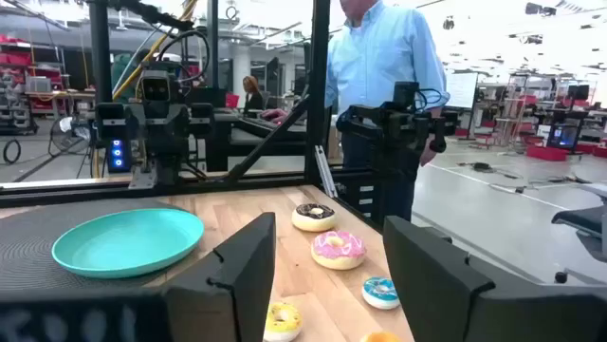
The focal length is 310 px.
the white-lilac donut at 338,248 grasp width (meters): 0.08
the white-lilac donut at 338,248 z distance from camera (meters): 0.44
